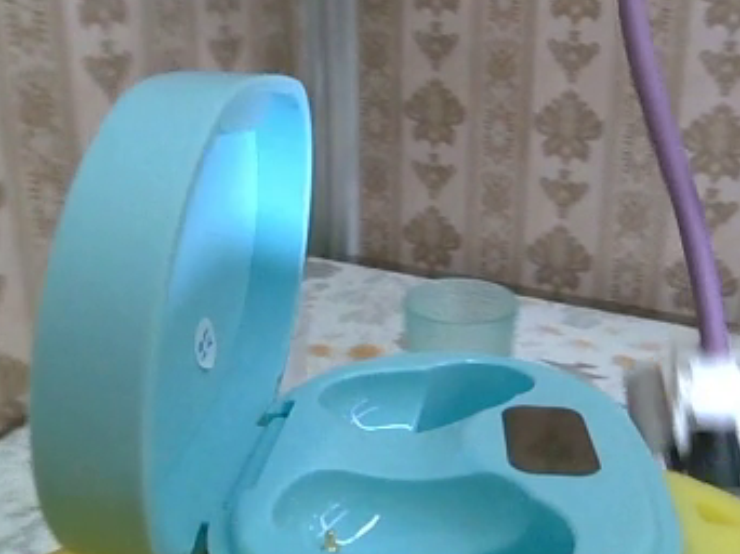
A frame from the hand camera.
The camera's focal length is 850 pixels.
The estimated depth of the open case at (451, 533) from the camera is 74 millimetres.
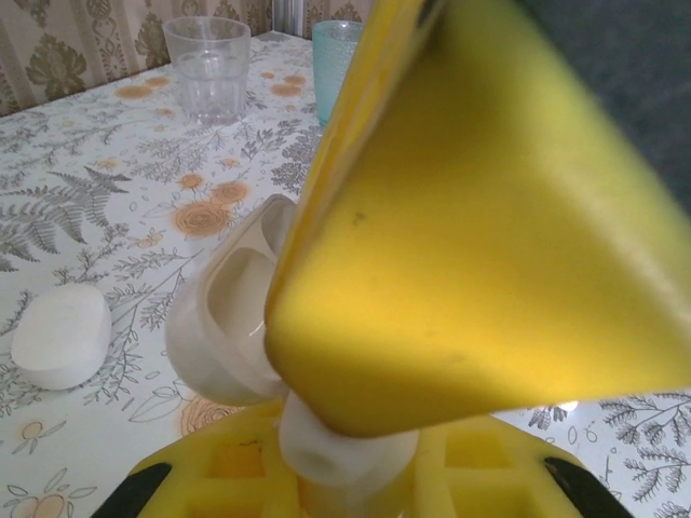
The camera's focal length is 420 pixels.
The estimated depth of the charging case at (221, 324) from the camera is 57 millimetres.
